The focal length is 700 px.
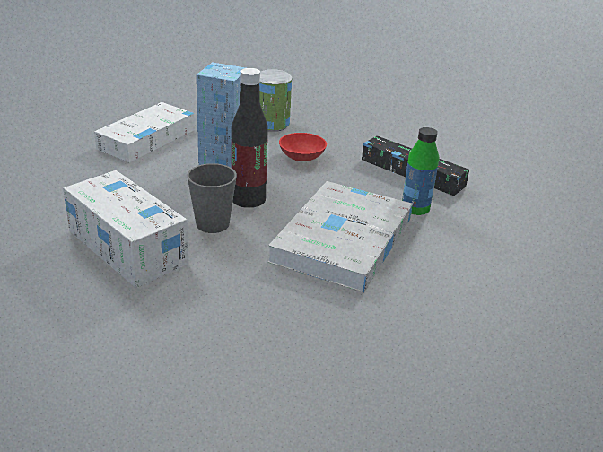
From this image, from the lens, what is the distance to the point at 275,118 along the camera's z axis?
4.686 ft

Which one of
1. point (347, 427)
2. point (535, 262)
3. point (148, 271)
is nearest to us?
point (347, 427)

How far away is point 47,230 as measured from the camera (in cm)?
109.7

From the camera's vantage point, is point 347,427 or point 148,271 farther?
point 148,271

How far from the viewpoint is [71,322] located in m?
0.918

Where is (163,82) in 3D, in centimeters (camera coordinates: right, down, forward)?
(-32.6, -33.9, 164.4)

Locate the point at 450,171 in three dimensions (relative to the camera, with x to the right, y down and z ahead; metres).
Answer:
(0.267, -0.097, 1.257)

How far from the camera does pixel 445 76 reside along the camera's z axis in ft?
5.816

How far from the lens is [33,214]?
3.715ft

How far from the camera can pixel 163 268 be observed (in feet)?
3.306

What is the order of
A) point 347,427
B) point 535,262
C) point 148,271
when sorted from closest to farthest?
point 347,427 → point 148,271 → point 535,262

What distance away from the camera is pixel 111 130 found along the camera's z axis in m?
1.325

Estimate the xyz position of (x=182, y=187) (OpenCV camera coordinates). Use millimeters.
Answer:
(-211, -68, 1232)

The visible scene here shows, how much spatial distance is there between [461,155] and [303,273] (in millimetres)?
523

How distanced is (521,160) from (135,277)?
81.2cm

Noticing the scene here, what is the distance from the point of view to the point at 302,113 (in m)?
1.534

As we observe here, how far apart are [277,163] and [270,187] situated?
0.311 ft

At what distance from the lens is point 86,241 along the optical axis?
105.9cm

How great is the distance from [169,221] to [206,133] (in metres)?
0.287

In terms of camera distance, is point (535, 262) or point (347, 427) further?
point (535, 262)

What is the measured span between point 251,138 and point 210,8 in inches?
47.87

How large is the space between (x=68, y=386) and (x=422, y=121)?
3.228 ft
